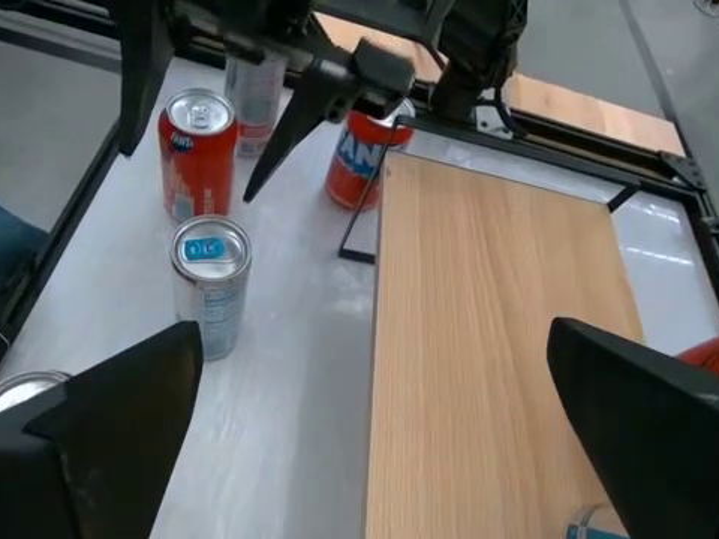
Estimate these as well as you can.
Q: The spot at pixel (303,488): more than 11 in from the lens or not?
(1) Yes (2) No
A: 1
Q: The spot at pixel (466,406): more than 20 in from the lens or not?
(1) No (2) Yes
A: 1
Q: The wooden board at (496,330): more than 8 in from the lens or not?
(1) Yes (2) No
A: 1
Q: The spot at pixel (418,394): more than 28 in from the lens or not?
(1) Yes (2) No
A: 2
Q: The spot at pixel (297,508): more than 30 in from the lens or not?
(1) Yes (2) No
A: 2
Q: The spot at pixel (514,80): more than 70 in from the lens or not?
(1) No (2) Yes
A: 1
